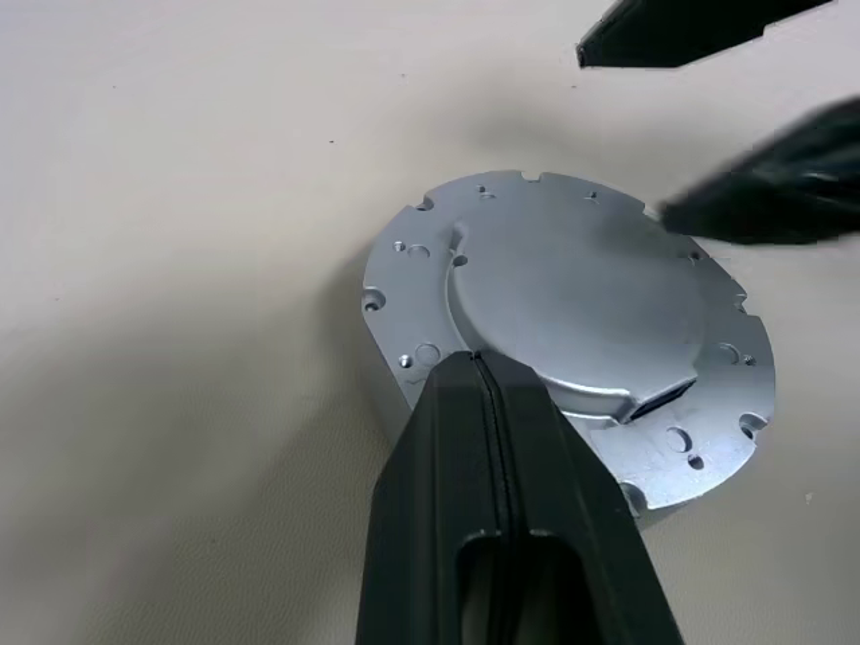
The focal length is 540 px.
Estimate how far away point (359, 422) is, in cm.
14.0
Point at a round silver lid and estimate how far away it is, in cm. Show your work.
Pixel: (551, 272)
Opposite edges: (378, 238), (772, 412)
Span in the image = sqrt((772 - 378)^2 + (412 - 238)^2) = 431 px
Actual span: about 9.3 cm
Distance = focal length * actual span / span in the image = 540 * 9.3 / 431 = 11.7 cm
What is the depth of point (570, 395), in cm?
10.4
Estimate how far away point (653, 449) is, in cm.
10.2
